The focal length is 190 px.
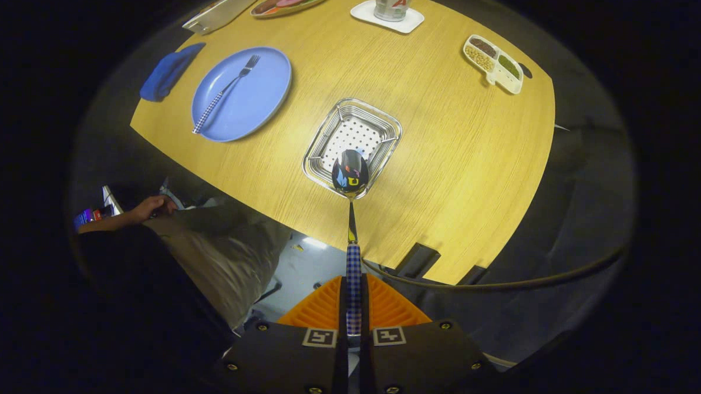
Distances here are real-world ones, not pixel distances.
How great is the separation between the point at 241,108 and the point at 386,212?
320 mm

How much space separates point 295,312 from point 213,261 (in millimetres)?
379

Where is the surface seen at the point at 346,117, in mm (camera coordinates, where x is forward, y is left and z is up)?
(270, 6, 139)

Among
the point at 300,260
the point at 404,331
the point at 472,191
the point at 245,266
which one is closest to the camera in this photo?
the point at 404,331

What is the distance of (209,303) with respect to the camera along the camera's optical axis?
0.228 meters

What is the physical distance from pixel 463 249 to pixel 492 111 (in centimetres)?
31.8

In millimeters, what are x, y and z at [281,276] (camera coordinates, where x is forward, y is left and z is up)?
(1104, 455, -590)

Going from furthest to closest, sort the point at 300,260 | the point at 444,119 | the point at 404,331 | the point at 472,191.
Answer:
the point at 300,260, the point at 472,191, the point at 444,119, the point at 404,331

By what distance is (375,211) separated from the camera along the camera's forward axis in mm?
303

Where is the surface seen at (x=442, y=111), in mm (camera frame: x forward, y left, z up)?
(262, -151, 164)

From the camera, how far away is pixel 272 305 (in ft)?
3.734

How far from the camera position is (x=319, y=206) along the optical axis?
30.3 cm

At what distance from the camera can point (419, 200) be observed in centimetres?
29.7

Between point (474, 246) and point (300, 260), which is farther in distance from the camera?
point (300, 260)

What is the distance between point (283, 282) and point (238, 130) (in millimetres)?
1185

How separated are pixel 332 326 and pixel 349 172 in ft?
0.493

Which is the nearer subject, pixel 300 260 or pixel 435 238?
pixel 435 238

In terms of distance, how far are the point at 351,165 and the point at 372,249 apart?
7.73 inches

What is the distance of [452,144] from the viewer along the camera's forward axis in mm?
275

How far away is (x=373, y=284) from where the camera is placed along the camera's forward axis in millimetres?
118

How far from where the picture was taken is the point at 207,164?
0.928 ft

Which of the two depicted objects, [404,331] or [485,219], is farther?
[485,219]

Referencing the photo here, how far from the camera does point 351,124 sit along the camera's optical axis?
0.273m
